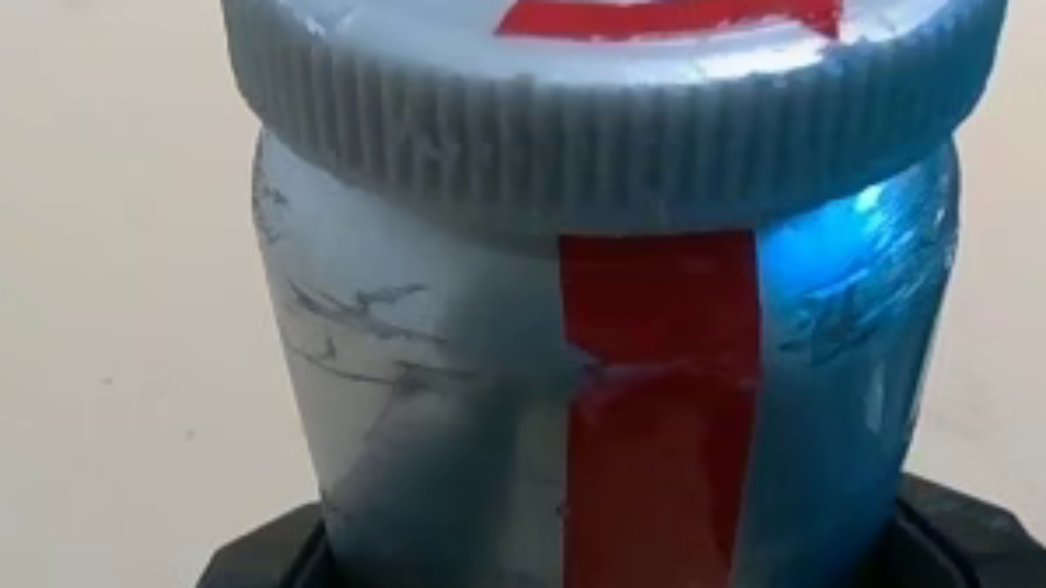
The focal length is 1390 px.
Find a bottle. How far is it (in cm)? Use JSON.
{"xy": [617, 40], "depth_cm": 7.3}
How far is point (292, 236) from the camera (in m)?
0.09
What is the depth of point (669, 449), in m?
0.09
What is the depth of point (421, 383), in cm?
8.8
